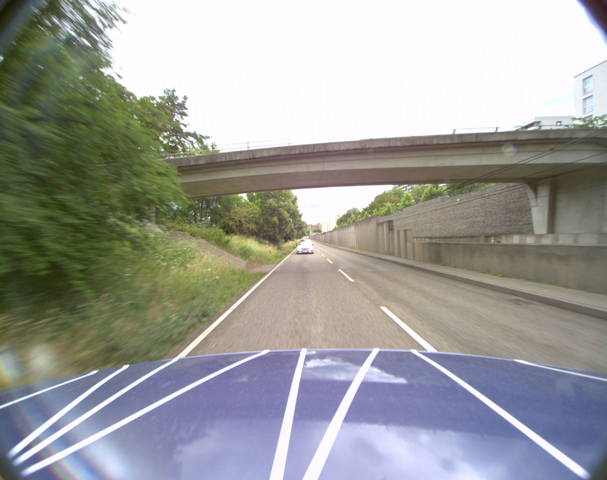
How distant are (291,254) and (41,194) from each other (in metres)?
21.7

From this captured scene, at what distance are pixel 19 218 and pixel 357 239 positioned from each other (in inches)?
973

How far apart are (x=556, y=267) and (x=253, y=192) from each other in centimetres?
1361

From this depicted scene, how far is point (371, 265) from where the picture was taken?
1277 centimetres

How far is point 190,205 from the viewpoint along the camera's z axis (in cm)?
1899

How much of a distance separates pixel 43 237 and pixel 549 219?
72.8 ft

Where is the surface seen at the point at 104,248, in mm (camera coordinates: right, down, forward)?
(-3604, 114, 3844)

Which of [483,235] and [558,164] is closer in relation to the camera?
[558,164]

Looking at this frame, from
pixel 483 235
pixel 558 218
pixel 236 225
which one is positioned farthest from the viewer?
pixel 236 225

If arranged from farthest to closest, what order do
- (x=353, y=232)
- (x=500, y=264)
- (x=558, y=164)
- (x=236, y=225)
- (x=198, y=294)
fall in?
(x=353, y=232), (x=236, y=225), (x=558, y=164), (x=500, y=264), (x=198, y=294)

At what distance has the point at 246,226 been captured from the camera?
2448cm

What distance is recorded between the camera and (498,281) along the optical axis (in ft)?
21.6

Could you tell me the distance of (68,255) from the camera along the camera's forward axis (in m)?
3.41

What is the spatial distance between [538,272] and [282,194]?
25.6 metres

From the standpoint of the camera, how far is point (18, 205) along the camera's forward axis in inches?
121

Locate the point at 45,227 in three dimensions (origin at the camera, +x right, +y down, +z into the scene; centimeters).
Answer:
(-392, -23, 323)

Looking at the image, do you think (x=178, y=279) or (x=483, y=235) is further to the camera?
(x=483, y=235)

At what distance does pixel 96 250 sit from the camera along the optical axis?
3734 millimetres

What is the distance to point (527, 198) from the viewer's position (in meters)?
15.1

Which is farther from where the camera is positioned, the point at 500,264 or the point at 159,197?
the point at 500,264

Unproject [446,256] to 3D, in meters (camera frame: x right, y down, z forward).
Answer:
(6.12, 0.59, 9.18)

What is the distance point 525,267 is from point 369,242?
14769mm

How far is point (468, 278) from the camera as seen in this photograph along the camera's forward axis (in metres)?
7.26
